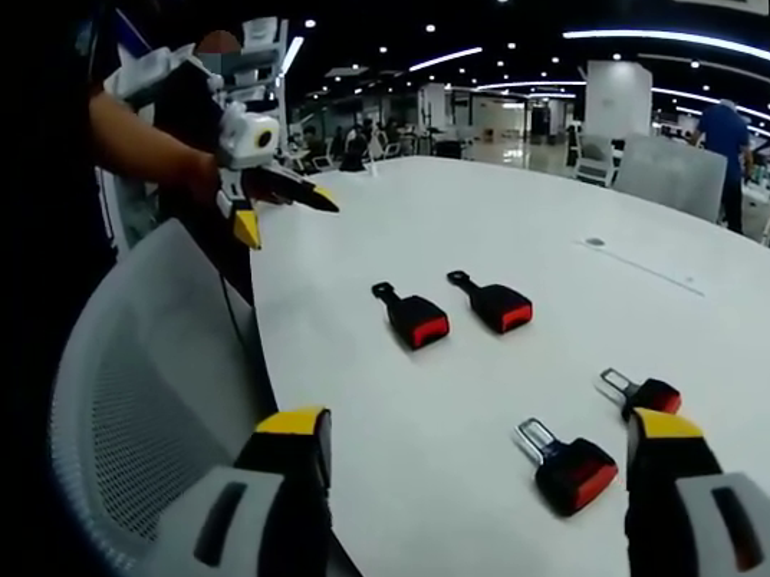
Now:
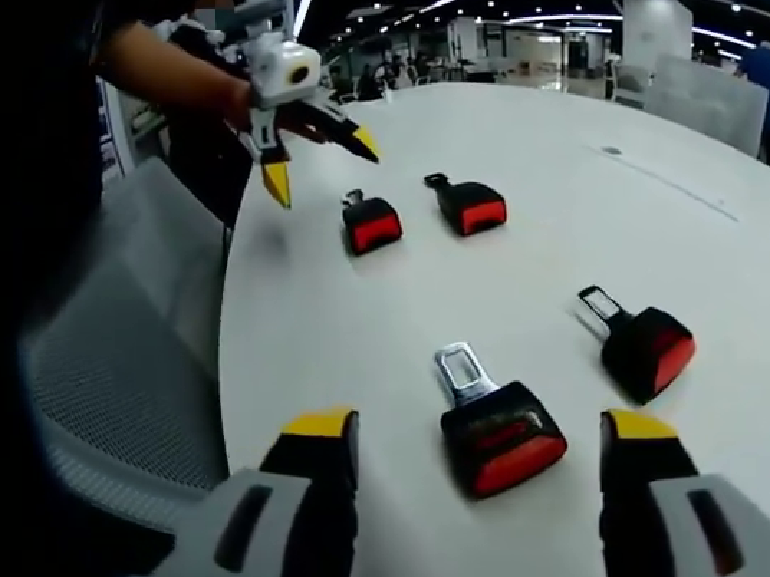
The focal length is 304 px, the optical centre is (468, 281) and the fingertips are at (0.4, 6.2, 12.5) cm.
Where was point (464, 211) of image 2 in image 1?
[503, 315]
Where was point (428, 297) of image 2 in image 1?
[489, 386]
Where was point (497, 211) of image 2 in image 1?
[526, 313]
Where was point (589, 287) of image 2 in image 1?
[607, 369]
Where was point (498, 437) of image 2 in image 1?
[578, 474]
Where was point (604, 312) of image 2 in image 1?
[619, 386]
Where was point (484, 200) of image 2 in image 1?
[516, 304]
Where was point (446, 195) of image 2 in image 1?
[474, 295]
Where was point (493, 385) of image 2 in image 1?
[564, 442]
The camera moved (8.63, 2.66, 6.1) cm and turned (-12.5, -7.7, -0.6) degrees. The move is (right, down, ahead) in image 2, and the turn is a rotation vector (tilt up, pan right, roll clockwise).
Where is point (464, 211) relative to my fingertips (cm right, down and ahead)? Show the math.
Same point in image 1: (503, 315)
Lens distortion: small
With the camera's turn undone = (503, 315) rotated by (12.5, 7.7, 0.6) degrees = (545, 249)
Shift in x = 545 - 464 = 81 px
Pixels from centre = 545 - 468 = 77 px
Depth = (focal length * move right - pixels from centre * move ahead) / shift = (304 * 8.63 - 77 * 6.1) / 81 = (2623.52 - 469.7) / 81 = 2153.82 / 81 = 26.6 cm
Right of the camera = (x - centre x) * depth / focal length = (464 - 468) * 26.6 / 304 = -0.4 cm
Down from the camera = (y - centre y) * depth / focal length = (211 - 281) * 26.6 / 304 = -6.1 cm
From the fingertips = (right, down, depth) - fingertips = (-0.4, -6.1, 26.6) - (0.4, 6.2, 12.5) = (-0.8, -12.3, 14.1) cm
Between the fingers? no
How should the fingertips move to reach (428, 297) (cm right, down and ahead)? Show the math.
Same point in image 1: (489, 386)
Lens distortion: small
With the camera's turn undone = (489, 386) rotated by (12.5, 7.7, 0.6) degrees = (528, 317)
Shift in x = 528 - 428 = 100 px
Pixels from centre = 528 - 468 = 60 px
Depth = (focal length * move right - pixels from centre * move ahead) / shift = (304 * 8.63 - 60 * 6.1) / 100 = (2623.52 - 366) / 100 = 2257.52 / 100 = 22.6 cm
Right of the camera = (x - centre x) * depth / focal length = (428 - 468) * 22.6 / 304 = -3.0 cm
Down from the camera = (y - centre y) * depth / focal length = (297 - 281) * 22.6 / 304 = 1.2 cm
From the fingertips = (right, down, depth) - fingertips = (-3.0, 1.2, 22.6) - (0.4, 6.2, 12.5) = (-3.4, -5.0, 10.1) cm
Between the fingers? no
